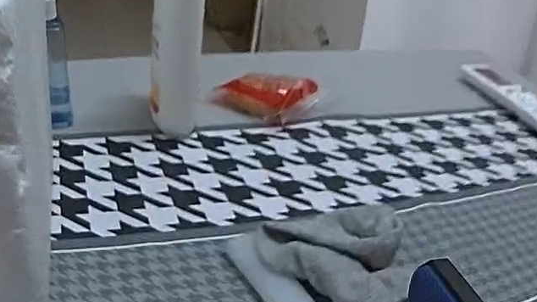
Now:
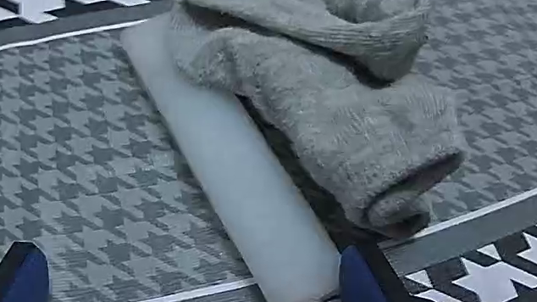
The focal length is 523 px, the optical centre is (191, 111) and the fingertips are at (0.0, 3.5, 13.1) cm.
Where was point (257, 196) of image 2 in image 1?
out of view
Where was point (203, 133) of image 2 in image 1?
[282, 299]
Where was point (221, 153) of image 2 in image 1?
out of view
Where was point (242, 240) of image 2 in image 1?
out of view
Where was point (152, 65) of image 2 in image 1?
[246, 262]
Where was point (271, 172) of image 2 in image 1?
out of view
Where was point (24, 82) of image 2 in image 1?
[164, 267]
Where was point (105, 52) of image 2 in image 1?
[212, 253]
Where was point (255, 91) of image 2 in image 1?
[312, 275]
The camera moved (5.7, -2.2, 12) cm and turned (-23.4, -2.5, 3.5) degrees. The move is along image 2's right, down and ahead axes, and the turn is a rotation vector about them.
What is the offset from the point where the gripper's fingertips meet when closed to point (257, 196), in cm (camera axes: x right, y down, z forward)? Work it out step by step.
Same point in image 1: out of view, so can't triangulate
Estimated depth ≈ 13.4 cm
Right of the camera = (x - centre x) × depth / focal length = (257 - 191) × 13.4 / 523 = 1.7 cm
Down from the camera = (y - centre y) × depth / focal length = (196 - 111) × 13.4 / 523 = 2.2 cm
From the fingertips = (right, down, depth) - fingertips = (1.7, 2.2, 13.4) - (0.0, 3.5, 13.1) = (1.7, -1.3, 0.3) cm
Would the fingertips close on that exact spot? maybe
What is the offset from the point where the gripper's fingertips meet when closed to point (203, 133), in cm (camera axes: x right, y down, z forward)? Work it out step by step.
Same point in image 1: (282, 299)
Lens distortion: too large to triangulate
Estimated depth ≈ 14.6 cm
Right of the camera = (x - centre x) × depth / focal length = (203 - 191) × 14.6 / 523 = 0.3 cm
Down from the camera = (y - centre y) × depth / focal length = (133 - 111) × 14.6 / 523 = 0.6 cm
From the fingertips = (right, down, depth) - fingertips = (0.3, 0.6, 14.6) - (0.0, 3.5, 13.1) = (0.3, -2.9, 1.5) cm
Would the fingertips close on that exact spot? no
